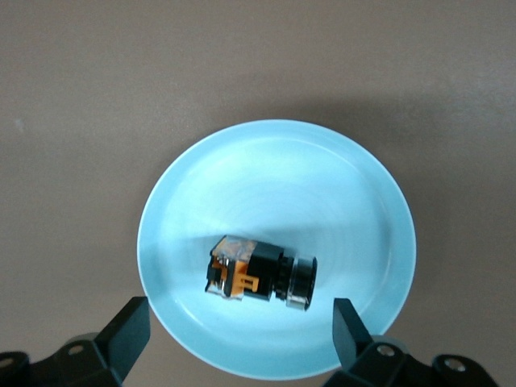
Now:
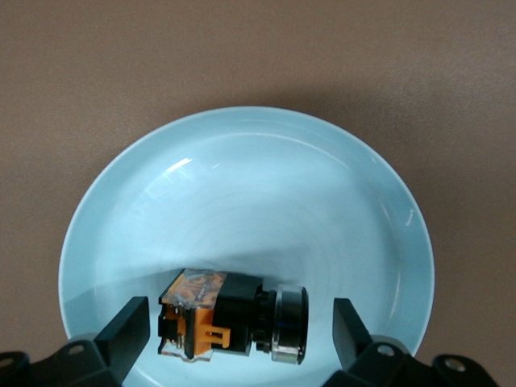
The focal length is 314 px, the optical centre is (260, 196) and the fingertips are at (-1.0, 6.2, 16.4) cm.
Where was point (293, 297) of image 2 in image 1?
[306, 263]
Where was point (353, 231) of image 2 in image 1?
[357, 219]
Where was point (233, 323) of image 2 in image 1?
[261, 274]
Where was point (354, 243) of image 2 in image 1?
[357, 228]
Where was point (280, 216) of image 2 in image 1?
[301, 203]
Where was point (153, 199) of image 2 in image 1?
[208, 181]
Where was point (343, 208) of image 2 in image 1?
[351, 201]
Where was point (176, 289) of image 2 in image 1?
[221, 247]
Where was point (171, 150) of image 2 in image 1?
[224, 146]
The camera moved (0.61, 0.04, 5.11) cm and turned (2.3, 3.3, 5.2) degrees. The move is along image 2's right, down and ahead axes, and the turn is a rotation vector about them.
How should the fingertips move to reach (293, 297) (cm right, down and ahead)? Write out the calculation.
Same point in image 1: (306, 263)
Lens distortion: small
Without the rotation = (306, 263) rotated by (-2.3, -3.3, -5.2) degrees = (294, 272)
Shift in y = 272 - 297 = -25 px
Pixels from centre = 272 - 196 = 76 px
Depth = (focal length × move down - pixels from centre × move ahead) / shift = (314 × 0.04 - 76 × 5.11) / (-25) = (12.56 - 388.36) / (-25) = -375.8 / (-25) = 15.0 cm
Right of the camera = (x - centre x) × depth / focal length = (293 - 260) × 15.0 / 314 = 1.6 cm
Down from the camera = (y - centre y) × depth / focal length = (297 - 196) × 15.0 / 314 = 4.8 cm
From the fingertips = (right, down, depth) - fingertips = (1.6, 4.8, 15.0) - (-1.0, 6.2, 16.4) = (2.6, -1.4, -1.4) cm
Is that point where the fingertips would close? maybe
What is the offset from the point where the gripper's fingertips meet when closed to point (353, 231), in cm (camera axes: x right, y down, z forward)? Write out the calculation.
Same point in image 1: (357, 219)
Lens distortion: small
Without the rotation = (357, 219) rotated by (-2.3, -3.3, -5.2) degrees = (340, 223)
Shift in x = 340 - 353 = -13 px
Pixels from centre = 340 - 260 = 80 px
Depth = (focal length × move right - pixels from centre × move ahead) / shift = (314 × 0.61 - 80 × 5.11) / (-13) = (191.54 - 408.8) / (-13) = -217.26 / (-13) = 16.7 cm
Right of the camera = (x - centre x) × depth / focal length = (353 - 260) × 16.7 / 314 = 4.9 cm
Down from the camera = (y - centre y) × depth / focal length = (231 - 196) × 16.7 / 314 = 1.9 cm
From the fingertips = (right, down, depth) - fingertips = (4.9, 1.9, 16.7) - (-1.0, 6.2, 16.4) = (5.9, -4.3, 0.3) cm
Is that point where the fingertips would close? no
